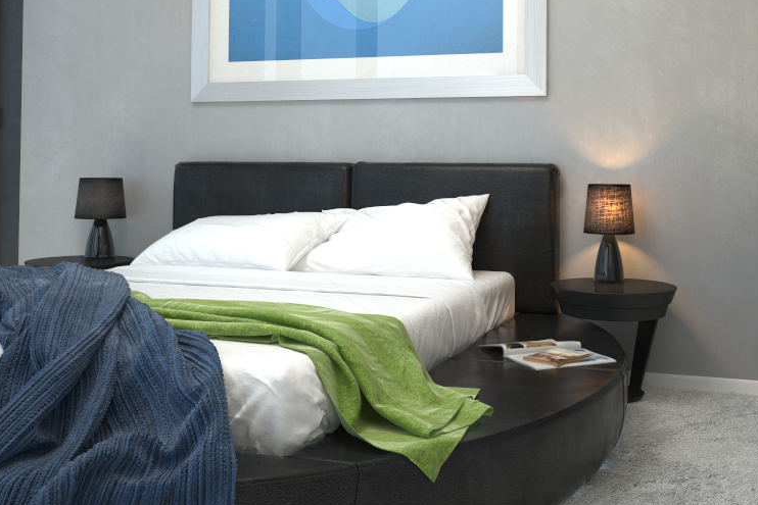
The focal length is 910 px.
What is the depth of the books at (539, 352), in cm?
302.9
